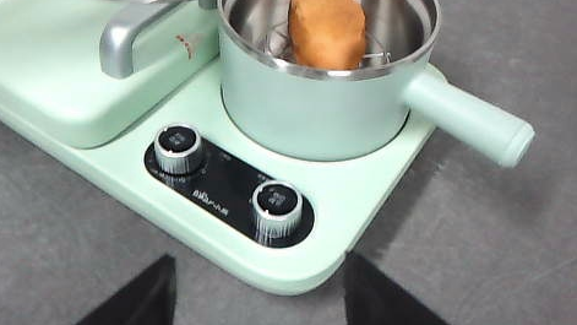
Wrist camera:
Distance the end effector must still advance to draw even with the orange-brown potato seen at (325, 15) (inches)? 11.2
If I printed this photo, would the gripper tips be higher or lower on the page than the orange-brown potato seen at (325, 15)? lower
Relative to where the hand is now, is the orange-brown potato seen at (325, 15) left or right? right
